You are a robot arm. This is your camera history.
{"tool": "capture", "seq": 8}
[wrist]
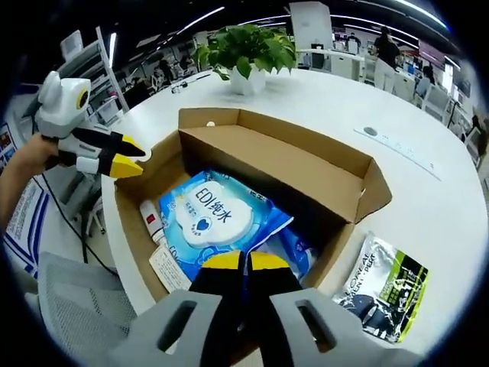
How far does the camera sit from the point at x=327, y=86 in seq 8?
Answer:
about 21 inches
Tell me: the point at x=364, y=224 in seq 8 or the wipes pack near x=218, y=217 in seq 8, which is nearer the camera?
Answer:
the wipes pack near x=218, y=217 in seq 8
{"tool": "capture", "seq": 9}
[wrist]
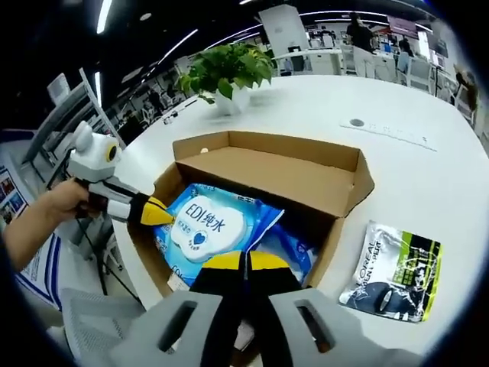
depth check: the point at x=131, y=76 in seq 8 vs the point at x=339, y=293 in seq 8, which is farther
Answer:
the point at x=131, y=76 in seq 8
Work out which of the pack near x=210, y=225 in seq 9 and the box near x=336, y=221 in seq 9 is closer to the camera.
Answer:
the box
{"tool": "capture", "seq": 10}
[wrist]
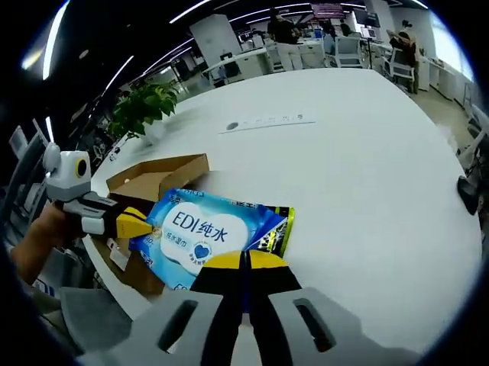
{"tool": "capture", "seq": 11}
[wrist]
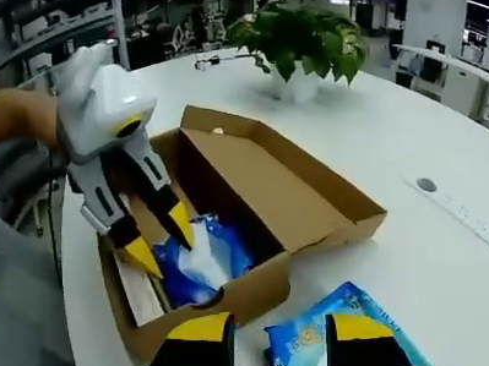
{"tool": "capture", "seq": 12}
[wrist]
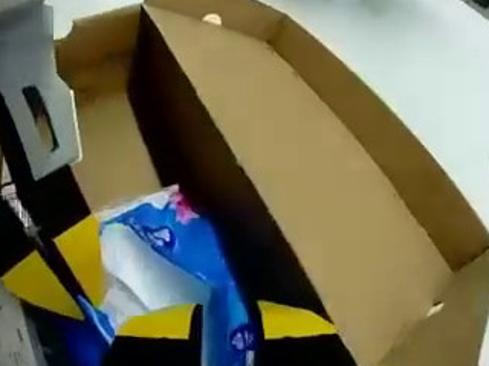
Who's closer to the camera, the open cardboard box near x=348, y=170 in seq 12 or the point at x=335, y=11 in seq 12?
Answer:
the open cardboard box near x=348, y=170 in seq 12
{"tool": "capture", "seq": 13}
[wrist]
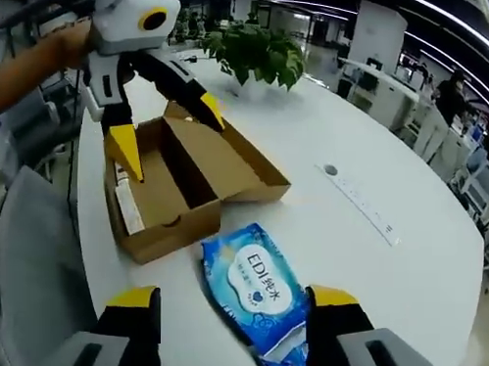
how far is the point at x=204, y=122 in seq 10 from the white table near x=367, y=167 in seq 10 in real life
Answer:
about 23 inches
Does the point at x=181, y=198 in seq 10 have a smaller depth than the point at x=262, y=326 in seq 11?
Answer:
yes
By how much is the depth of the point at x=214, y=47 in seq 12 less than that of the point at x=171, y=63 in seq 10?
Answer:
165 inches
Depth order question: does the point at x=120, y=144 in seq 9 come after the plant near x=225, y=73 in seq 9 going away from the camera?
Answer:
yes
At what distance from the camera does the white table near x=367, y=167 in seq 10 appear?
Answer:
about 9 inches
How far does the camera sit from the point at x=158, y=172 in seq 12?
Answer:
about 9 inches
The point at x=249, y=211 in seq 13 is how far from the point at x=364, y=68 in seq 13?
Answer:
about 134 inches
